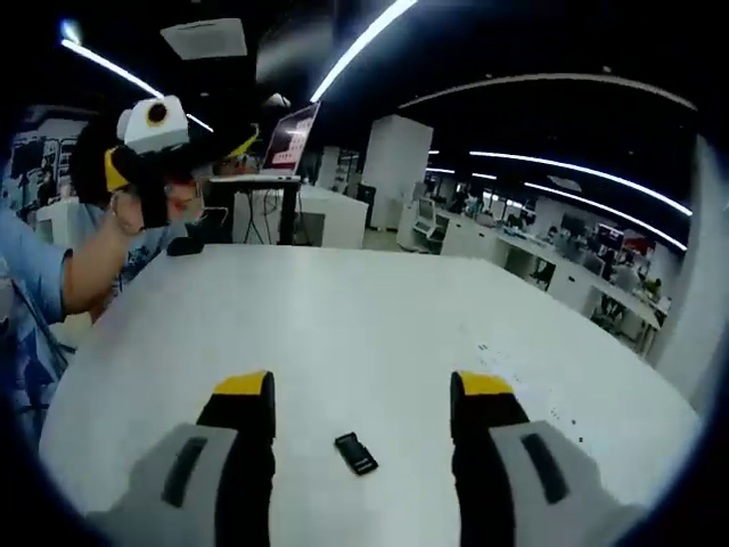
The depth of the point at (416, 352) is 11.5 in.
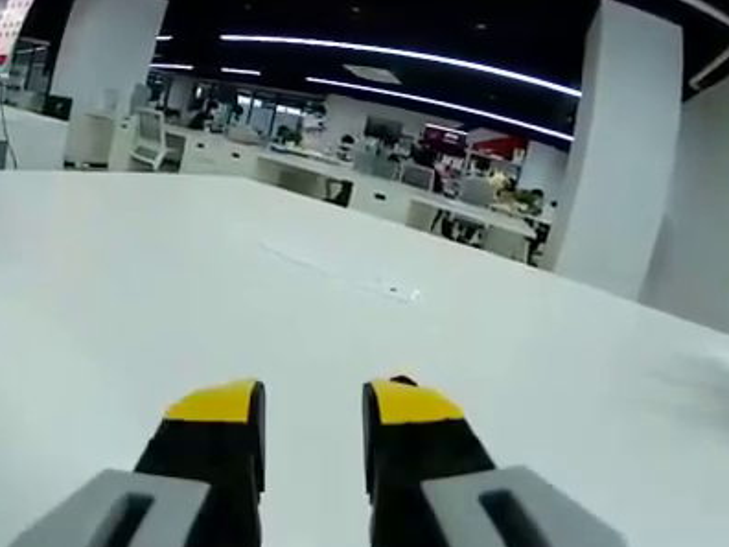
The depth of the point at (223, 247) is 18.7 in.
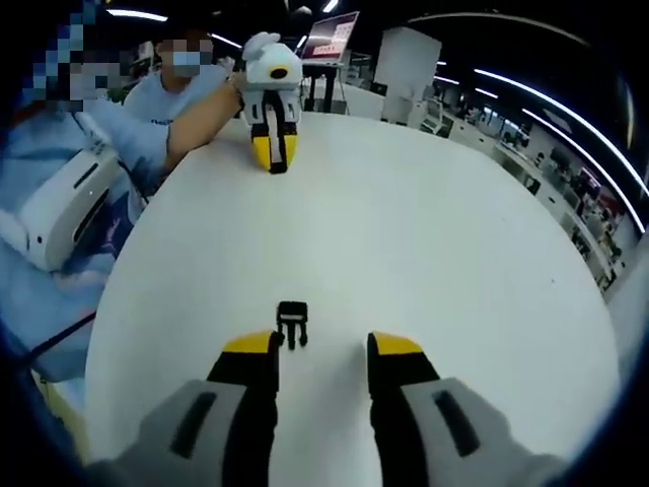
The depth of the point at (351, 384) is 4.2 in.
